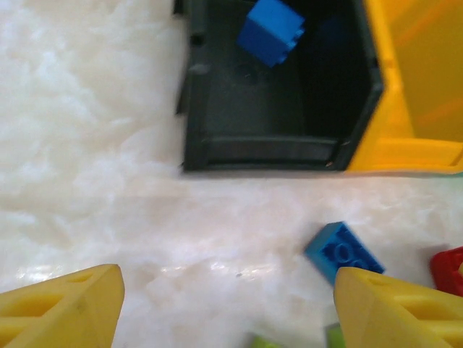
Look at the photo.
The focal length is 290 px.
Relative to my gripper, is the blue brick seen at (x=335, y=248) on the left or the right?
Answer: right
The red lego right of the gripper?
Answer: yes
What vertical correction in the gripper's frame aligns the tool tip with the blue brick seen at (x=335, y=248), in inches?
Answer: down 2.4
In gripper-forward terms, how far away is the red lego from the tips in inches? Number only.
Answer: 4.3
